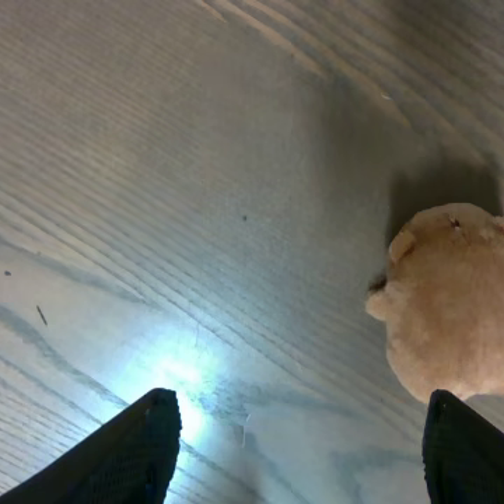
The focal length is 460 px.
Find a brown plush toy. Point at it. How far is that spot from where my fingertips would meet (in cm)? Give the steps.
Where the fingertips would meet: at (290, 413), depth ≈ 9.5 cm
Brown plush toy: at (451, 303), depth ≈ 22.0 cm
Forward = object depth - fingertip depth = 22.0 - 9.5 = 12.5 cm
Right of the fingertips ≈ 7.7 cm
Down from the fingertips ≈ -0.9 cm
Total distance = sqrt(forward^2 + right^2 + down^2) = sqrt(12.5^2 + 7.7^2 + (-0.9)^2) = 14.7 cm
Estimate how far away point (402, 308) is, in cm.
23.6
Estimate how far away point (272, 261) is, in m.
0.30
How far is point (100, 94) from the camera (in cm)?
28.8
